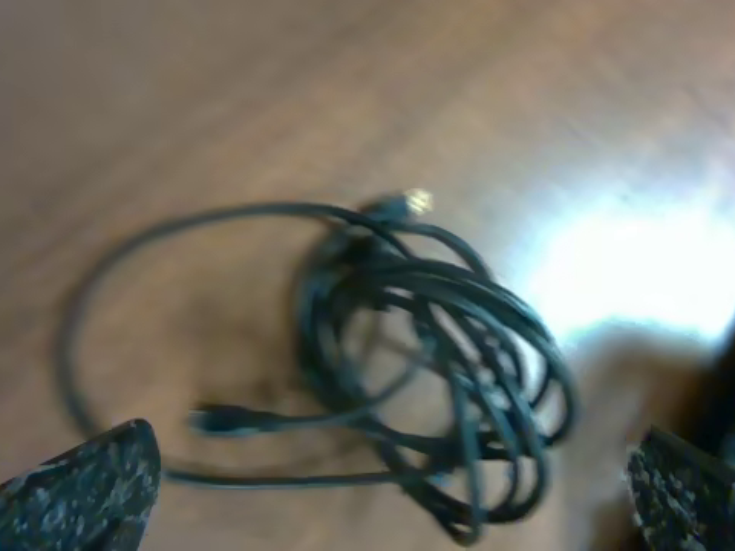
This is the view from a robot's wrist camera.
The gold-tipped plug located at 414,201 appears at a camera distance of 30 cm.
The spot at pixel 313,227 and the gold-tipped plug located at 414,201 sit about 6 cm from each other.
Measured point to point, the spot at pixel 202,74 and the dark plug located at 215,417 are 19 cm apart.
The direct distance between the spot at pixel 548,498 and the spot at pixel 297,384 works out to 16 cm.
